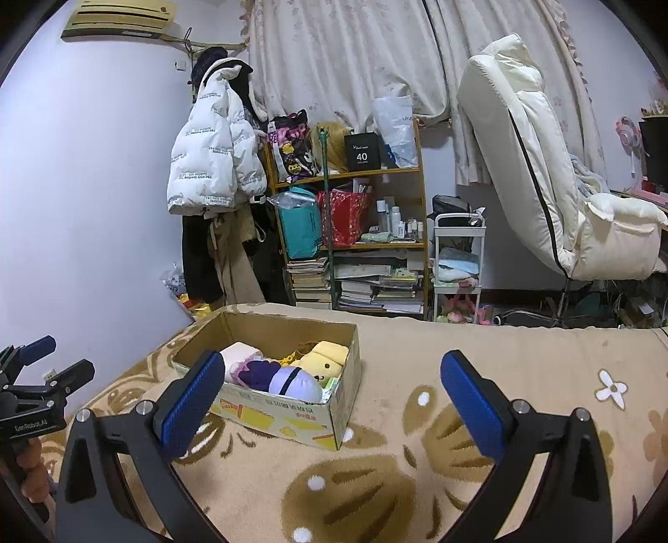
direct distance the purple plush at (284, 378)–the box at (292, 414): 1.8 inches
the purple plush at (284, 378)/pixel (266, 79) closer to camera: The purple plush at (284, 378)
depth at the box at (292, 414): 10.1 inches
distance from pixel (537, 237) to pixel (492, 319): 26.3 inches
pixel (537, 237) distance to camera: 23.0 inches
pixel (464, 310) to pixel (283, 249) dist: 36.7 inches
camera-to-pixel (492, 319) distance: 44.3 inches
